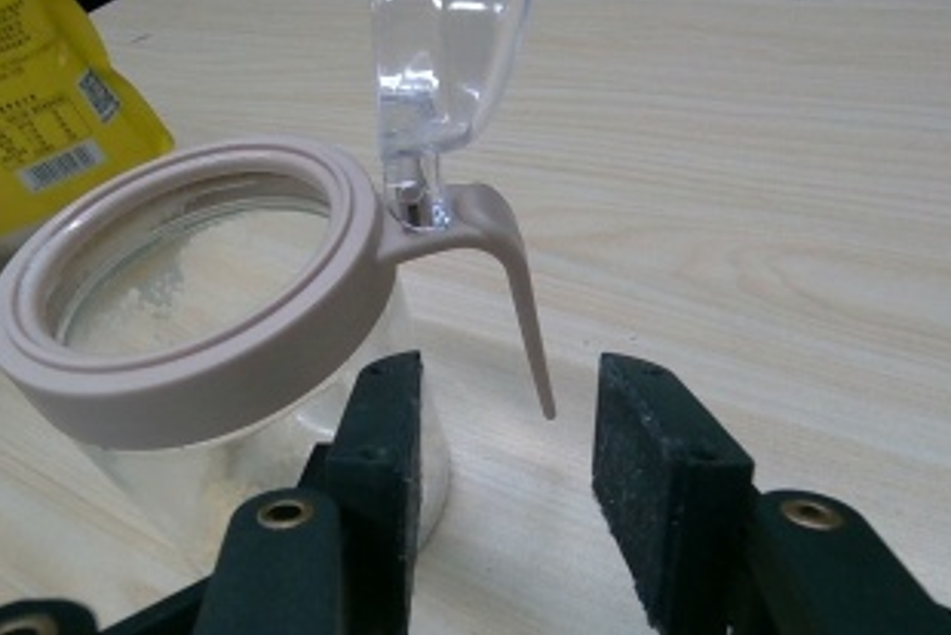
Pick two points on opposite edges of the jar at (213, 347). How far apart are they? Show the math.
Physical size ≈ 9.3 cm
Edge pixels: (51, 422), (512, 212)
Apparent size = √((512 − 51)² + (422 − 212)²) = 507 px
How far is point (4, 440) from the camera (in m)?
0.237
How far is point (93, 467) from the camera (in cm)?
22.2
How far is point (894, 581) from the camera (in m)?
0.061
